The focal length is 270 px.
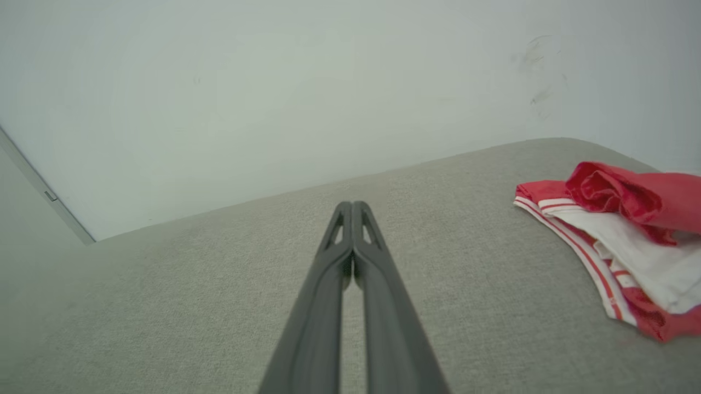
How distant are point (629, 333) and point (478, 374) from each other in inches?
4.17

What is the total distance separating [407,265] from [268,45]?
553mm

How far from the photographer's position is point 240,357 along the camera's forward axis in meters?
0.227

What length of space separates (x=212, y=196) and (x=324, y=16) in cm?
56.0

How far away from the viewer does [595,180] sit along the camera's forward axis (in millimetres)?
243

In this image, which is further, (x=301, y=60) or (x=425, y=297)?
(x=301, y=60)

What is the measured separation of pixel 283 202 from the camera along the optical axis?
48.1 centimetres

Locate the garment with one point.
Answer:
(619, 241)

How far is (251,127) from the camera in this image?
2.185ft

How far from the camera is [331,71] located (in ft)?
1.936

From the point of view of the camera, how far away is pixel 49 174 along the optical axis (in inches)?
31.48

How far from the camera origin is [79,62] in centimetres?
62.8

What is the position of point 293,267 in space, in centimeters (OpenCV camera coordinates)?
(-6.3, 8.5, 30.5)

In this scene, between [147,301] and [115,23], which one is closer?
[147,301]

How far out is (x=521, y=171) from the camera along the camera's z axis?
1.201 feet

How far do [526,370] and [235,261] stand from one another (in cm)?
31.8

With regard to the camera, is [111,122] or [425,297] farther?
[111,122]

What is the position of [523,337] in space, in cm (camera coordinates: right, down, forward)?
(12.4, 10.4, 18.5)
